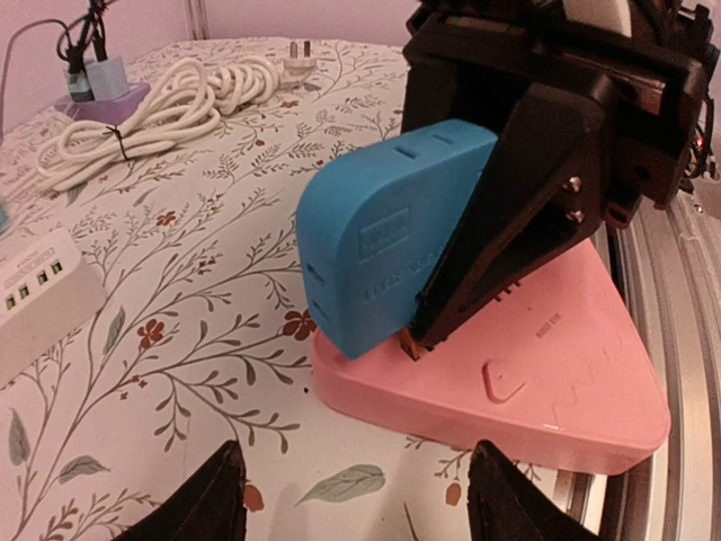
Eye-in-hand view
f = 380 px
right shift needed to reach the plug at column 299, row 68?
no

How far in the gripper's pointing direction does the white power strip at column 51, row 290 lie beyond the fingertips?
about 6.1 cm

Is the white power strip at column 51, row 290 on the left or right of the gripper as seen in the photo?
left

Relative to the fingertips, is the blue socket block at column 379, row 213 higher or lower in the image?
higher

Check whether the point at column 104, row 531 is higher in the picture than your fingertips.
no

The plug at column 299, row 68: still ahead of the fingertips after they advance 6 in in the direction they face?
yes

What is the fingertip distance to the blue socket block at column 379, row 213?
about 6.5 cm

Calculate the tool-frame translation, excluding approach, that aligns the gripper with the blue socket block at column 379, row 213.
right: 0.4 cm, then up: 6.4 cm

